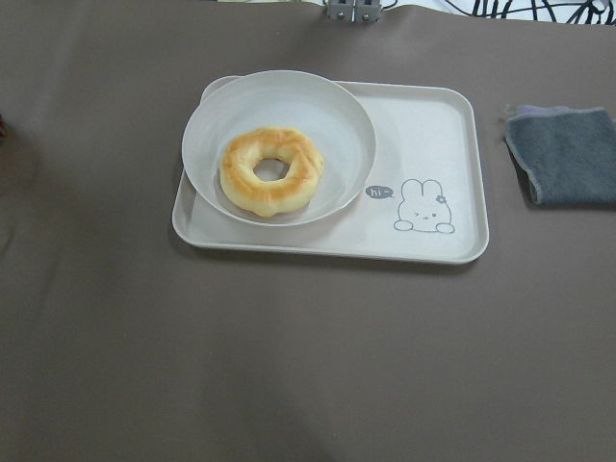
Out of the surface at [226, 417] and the surface at [437, 146], closest to the camera is the surface at [226, 417].
Behind the surface at [367, 372], at a greater camera distance, sits the surface at [489, 31], by 20 cm.
The direct distance between the surface at [564, 93] and the surface at [489, 31] works out to 13 cm.
Of the surface at [564, 93] and the surface at [40, 402], the one in front from the camera's view is the surface at [40, 402].
The straight-line distance between the surface at [40, 402] and the surface at [226, 417] is 15 cm.
The surface at [367, 372] and the surface at [252, 304] sit about 12 cm from each other.
From the viewpoint of this photo, the surface at [252, 304] is 41 cm away.
